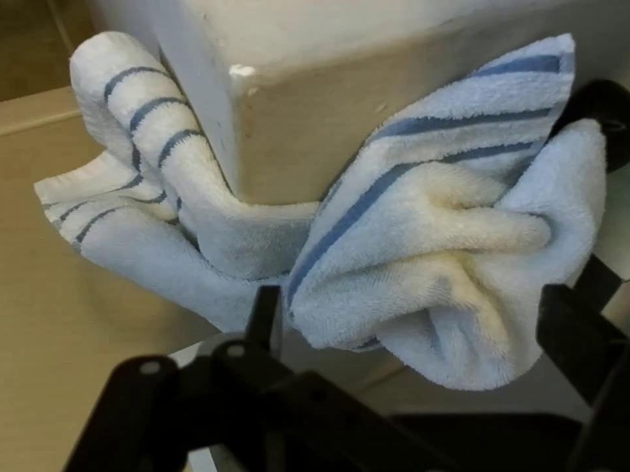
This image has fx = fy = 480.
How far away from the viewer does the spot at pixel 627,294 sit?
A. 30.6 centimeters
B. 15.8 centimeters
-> A.
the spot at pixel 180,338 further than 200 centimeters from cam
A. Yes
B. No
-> B.
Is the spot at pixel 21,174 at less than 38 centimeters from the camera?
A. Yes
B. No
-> B.
